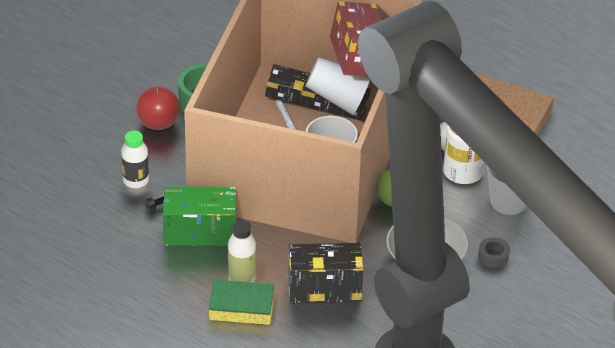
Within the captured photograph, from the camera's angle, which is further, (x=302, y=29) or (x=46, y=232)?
(x=302, y=29)

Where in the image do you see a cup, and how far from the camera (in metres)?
(337, 85), 3.643 metres

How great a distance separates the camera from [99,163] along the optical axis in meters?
3.653

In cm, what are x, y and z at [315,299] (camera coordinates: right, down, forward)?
(1.4, 20.5, 342.0)

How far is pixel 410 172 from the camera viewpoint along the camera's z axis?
9.928ft

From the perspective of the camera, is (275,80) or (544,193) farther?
(275,80)

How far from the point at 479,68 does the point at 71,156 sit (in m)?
0.773

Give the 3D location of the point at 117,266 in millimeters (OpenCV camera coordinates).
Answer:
(-315, 153, 3475)

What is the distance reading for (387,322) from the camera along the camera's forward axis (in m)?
3.398

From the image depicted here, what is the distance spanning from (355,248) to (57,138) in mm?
622

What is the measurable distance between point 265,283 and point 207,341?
16.0 centimetres

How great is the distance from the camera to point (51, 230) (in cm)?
353.3

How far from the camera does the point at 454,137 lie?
11.699 ft

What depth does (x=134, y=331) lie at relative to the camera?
3.372m

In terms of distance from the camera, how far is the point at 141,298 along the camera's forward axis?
11.236 feet

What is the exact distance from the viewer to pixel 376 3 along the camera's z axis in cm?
367.4

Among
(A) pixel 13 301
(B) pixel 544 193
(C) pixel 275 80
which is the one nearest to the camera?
(B) pixel 544 193

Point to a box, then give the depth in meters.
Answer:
[199, 215], 3.465 meters

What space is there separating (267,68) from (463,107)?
1.050 m
